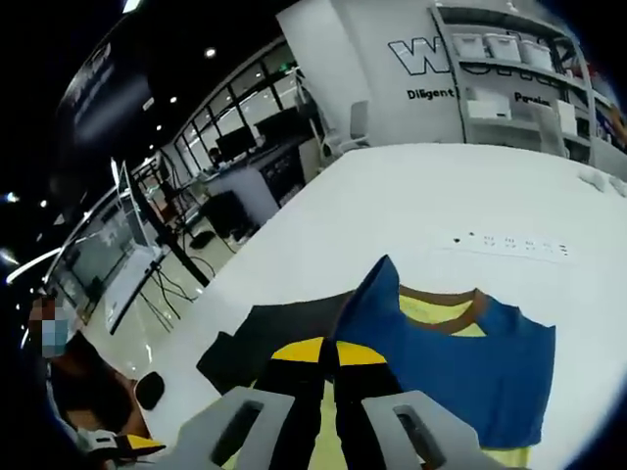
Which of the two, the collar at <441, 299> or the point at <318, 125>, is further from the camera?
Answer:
The point at <318, 125>.
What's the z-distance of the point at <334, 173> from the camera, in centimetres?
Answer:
71cm.
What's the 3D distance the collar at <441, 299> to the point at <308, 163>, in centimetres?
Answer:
231cm.
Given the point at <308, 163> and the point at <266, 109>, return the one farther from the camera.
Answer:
The point at <266, 109>.
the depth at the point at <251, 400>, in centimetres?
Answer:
5cm.
